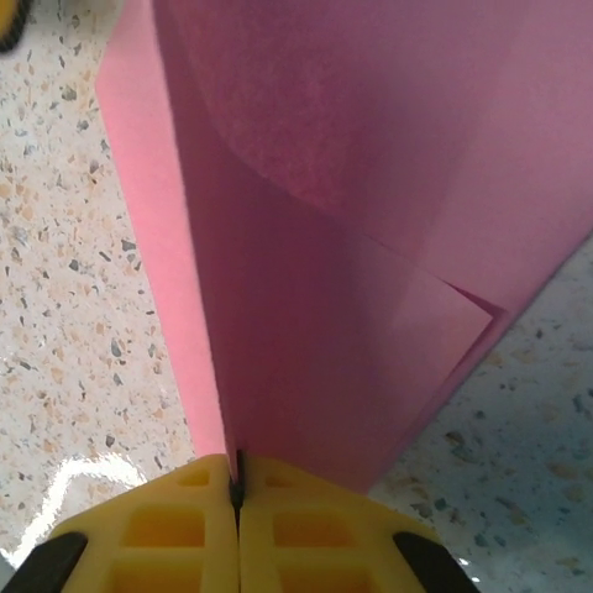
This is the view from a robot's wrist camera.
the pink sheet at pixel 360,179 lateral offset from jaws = Right by 2 centimetres.
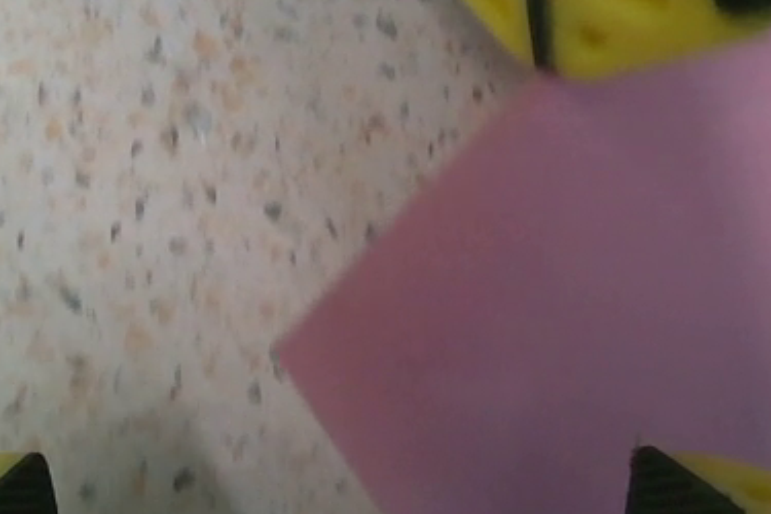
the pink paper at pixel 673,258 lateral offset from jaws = Right by 6 centimetres.
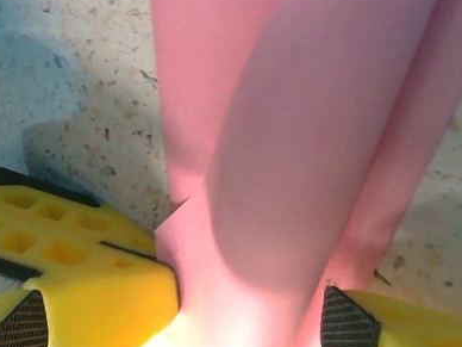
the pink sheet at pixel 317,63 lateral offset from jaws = Right by 2 centimetres.
